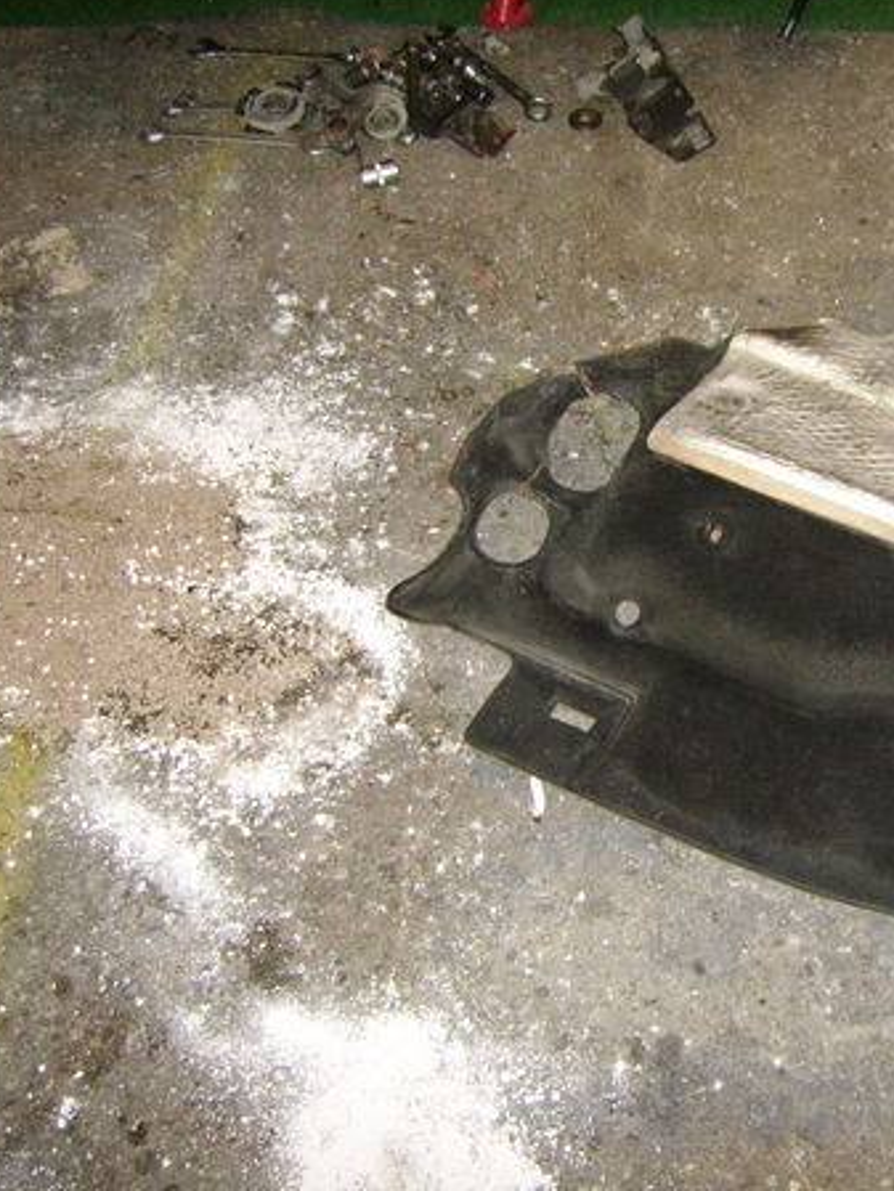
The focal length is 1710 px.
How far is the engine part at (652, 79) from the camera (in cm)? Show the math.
Edges: (617, 27), (703, 153)
True size ~ 18.2 cm
Size in pixels = sqrt((703 - 617)**2 + (153 - 27)**2) = 153 px
Depth = focal length * true size / size in pixels = 1710 * 18.2 / 153 = 203.4 cm
